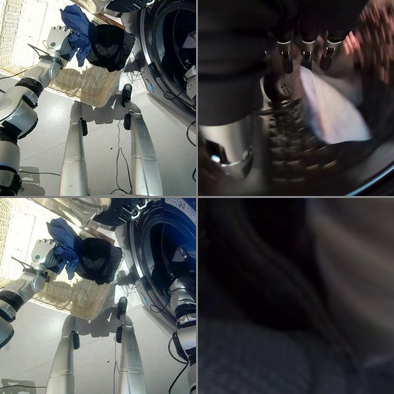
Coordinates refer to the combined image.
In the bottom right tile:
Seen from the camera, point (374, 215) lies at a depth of 3 in.
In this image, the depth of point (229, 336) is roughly 3 in.
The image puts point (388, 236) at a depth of 3 in.
